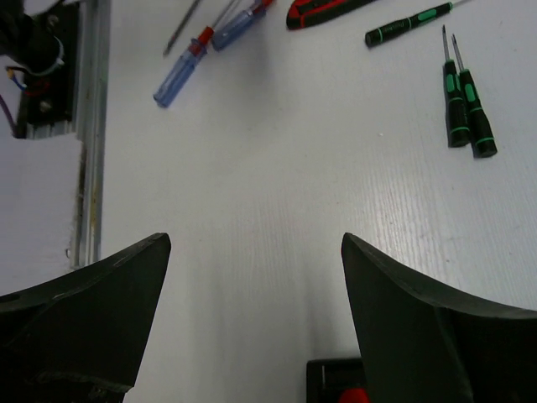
If the blue screwdriver located at (183,69) had to be moved to sit on the centre marker, should it go left or right?
=> Right.
Suppose a toss meant for the blue screwdriver located at (183,69) hit the black-and-green precision screwdriver located at (456,107) instead. Did it go wide to the left or right of the target, as seen by the camera?
=> Right.
Suppose something hits the blue-handled screwdriver located at (233,29) on the side opposite the black-and-green precision screwdriver located at (456,107). Does the blue-handled screwdriver located at (233,29) move right or left in the image?
=> Right.
